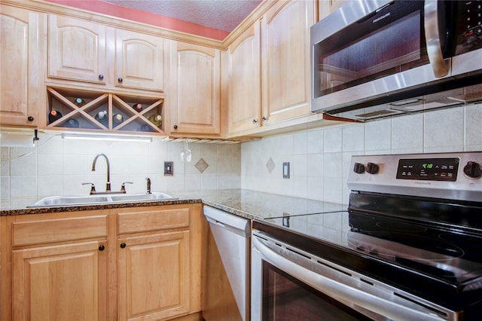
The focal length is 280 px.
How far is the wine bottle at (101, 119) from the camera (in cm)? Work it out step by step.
Edge pixels: (106, 110), (106, 127)
Actual size: about 12.2 cm
Size in pixels = 127 - 110 = 17 px
Distance from the camera = focal length * actual size / size in pixels = 280 * 12.2 / 17 = 200.9 cm
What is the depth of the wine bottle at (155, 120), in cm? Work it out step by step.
Edge pixels: (148, 119), (162, 119)
Actual size: about 11.1 cm
Size in pixels = 162 - 148 = 14 px
Distance from the camera = focal length * actual size / size in pixels = 280 * 11.1 / 14 = 222.0 cm
